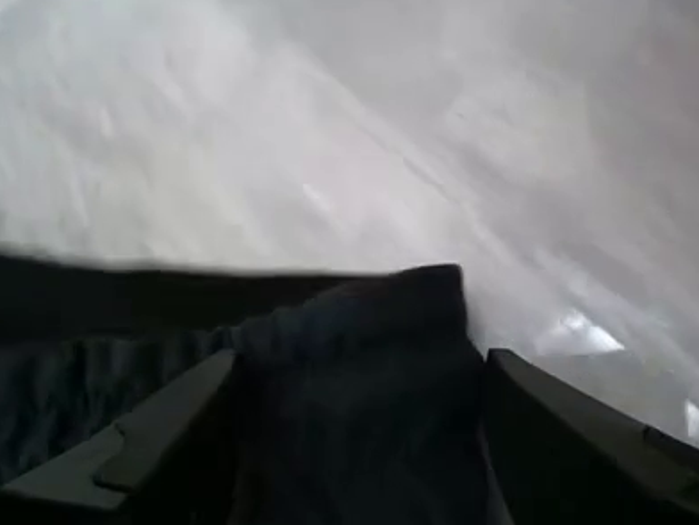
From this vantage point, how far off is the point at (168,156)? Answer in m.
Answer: 0.161 m
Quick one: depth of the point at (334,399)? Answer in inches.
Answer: 4.8 in
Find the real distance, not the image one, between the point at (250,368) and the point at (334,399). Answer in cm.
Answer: 2.1 cm
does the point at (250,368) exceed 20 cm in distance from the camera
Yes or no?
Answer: no
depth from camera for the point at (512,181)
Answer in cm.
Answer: 12.7 cm
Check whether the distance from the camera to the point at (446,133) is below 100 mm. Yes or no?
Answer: no
